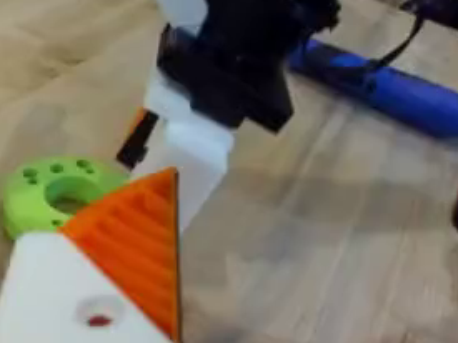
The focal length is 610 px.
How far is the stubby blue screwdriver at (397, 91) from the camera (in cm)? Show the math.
True size ~ 4.4 cm
Opposite edges: (388, 114), (406, 73)
Size in the image = sqrt((406 - 388)**2 + (114 - 73)**2) = 45 px
Distance from the camera = focal length * true size / size in the image = 610 * 4.4 / 45 = 59.6 cm
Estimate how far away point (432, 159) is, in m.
0.569
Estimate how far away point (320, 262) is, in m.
0.419
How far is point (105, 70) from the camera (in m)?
0.571
